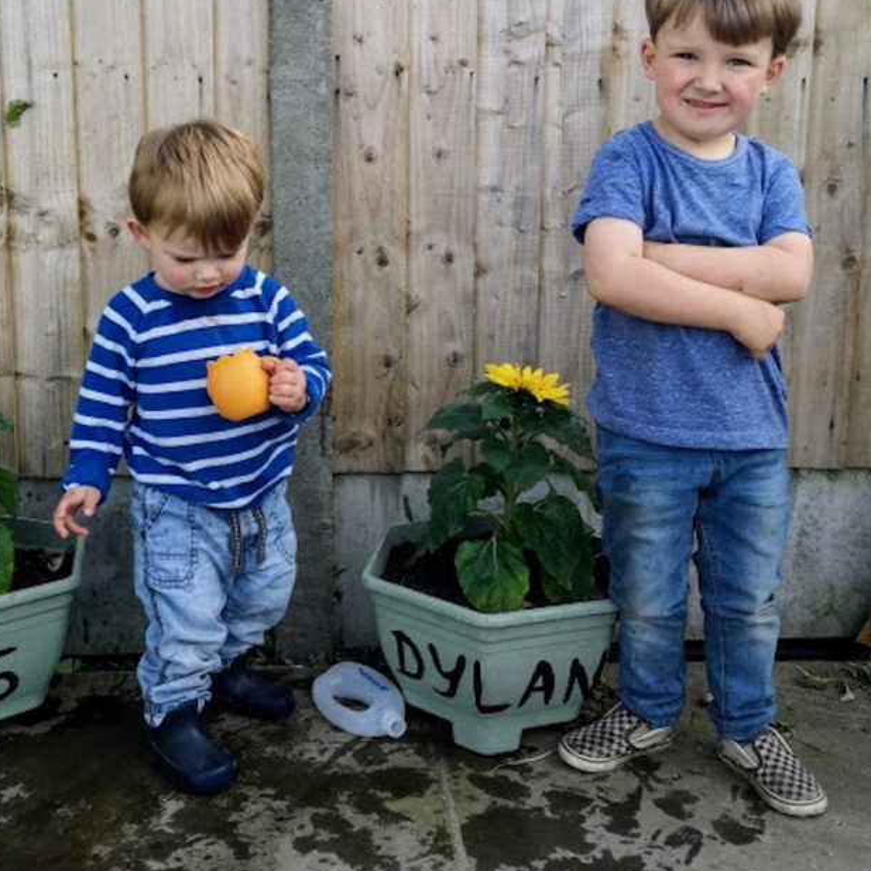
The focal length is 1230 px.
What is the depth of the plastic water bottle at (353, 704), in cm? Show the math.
Edge pixels: (312, 700), (404, 700)
True size ≈ 22.3 cm
Size in pixels = 404 - 312 = 92 px
Depth = focal length · true size / size in pixels = 1230 · 22.3 / 92 = 298.1 cm
